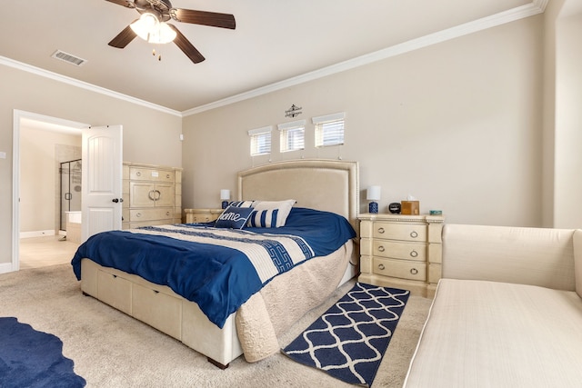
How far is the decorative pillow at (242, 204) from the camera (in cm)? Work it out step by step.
Opposite edges: (228, 204), (255, 203)
Real size ≈ 36.7 cm
Apparent size = sqrt((255 - 228)^2 + (204 - 203)^2) = 27 px
Focal length ≈ 270 px
Depth = focal length * real size / apparent size = 270 * 36.7 / 27 = 367.0 cm
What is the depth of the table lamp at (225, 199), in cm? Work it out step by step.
Opposite edges: (223, 189), (224, 209)
Real size ≈ 34.7 cm
Apparent size = sqrt((224 - 223)^2 + (209 - 189)^2) = 20 px
Depth = focal length * real size / apparent size = 270 * 34.7 / 20 = 468.4 cm
